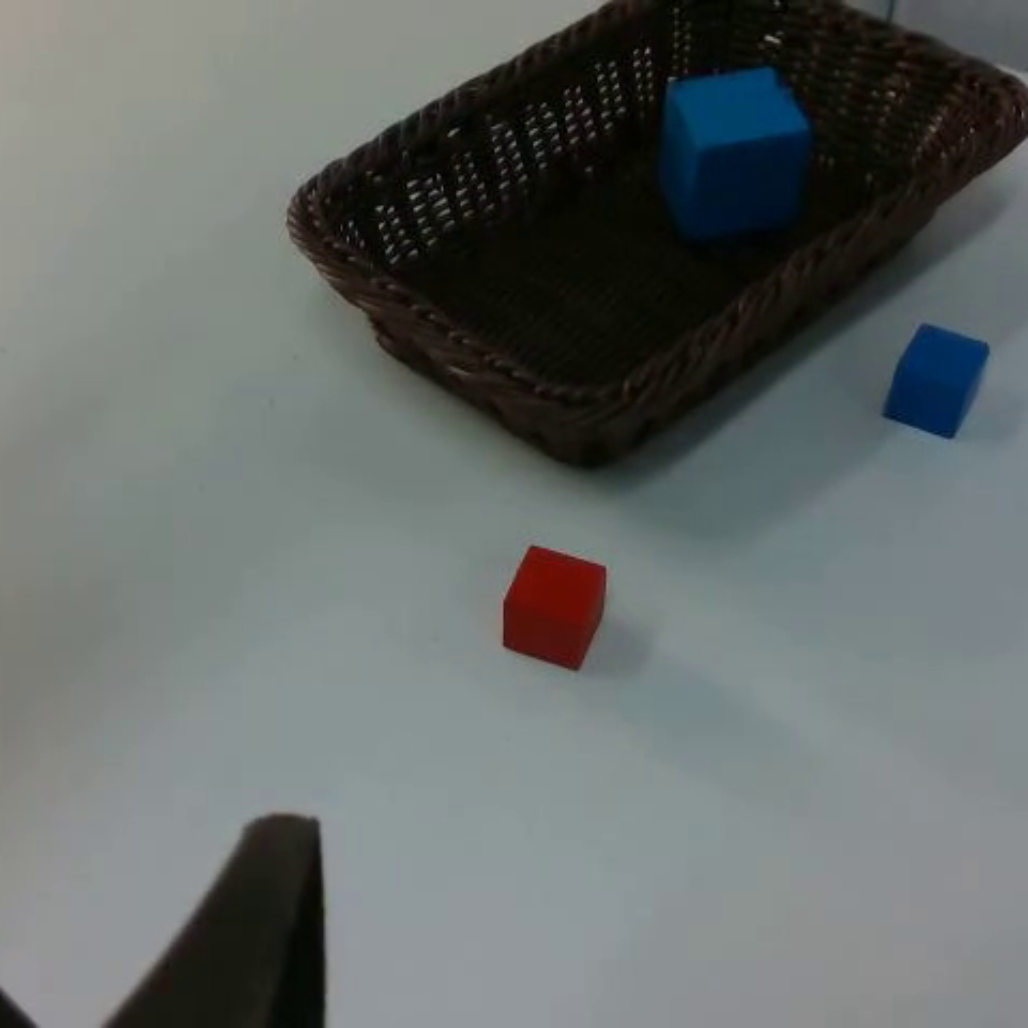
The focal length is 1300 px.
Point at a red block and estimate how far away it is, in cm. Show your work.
Position in the image: (555, 607)
Endpoints: (536, 659), (570, 555)
Size in pixels = √((570 - 536)² + (659 - 555)²) = 109 px
Physical size ≈ 3.9 cm
Distance from the camera = focal length · physical size / size in pixels = 1300 · 3.9 / 109 = 46.5 cm
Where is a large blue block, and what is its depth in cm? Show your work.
Position in the image: (737, 150)
Endpoints: (723, 74), (747, 233)
Size in pixels = √((747 - 723)² + (233 - 74)²) = 161 px
Physical size ≈ 7.0 cm
Distance from the camera = focal length · physical size / size in pixels = 1300 · 7.0 / 161 = 56.5 cm
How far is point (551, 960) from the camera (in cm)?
40.0
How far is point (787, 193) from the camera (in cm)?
58.3
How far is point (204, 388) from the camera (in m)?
0.58
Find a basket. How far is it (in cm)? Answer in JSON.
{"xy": [444, 354], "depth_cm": 50.3}
